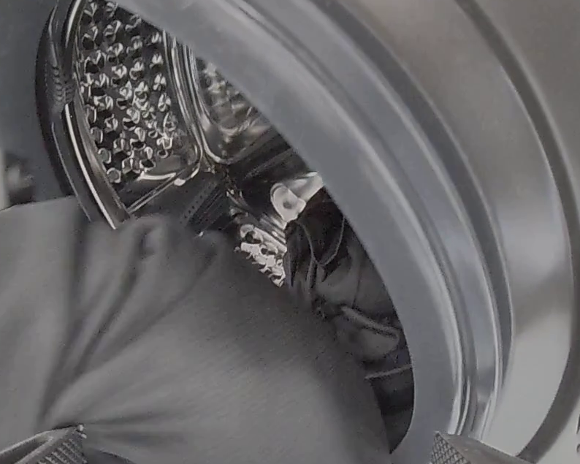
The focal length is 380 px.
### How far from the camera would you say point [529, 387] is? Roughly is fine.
around 8 centimetres

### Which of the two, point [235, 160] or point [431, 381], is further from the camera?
point [235, 160]

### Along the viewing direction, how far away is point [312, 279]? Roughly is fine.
around 31 centimetres

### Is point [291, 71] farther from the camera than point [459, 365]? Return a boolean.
false

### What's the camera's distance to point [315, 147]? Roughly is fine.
around 7 centimetres

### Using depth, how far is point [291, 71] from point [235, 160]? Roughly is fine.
around 46 centimetres

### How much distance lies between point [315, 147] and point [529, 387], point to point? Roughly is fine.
around 8 centimetres

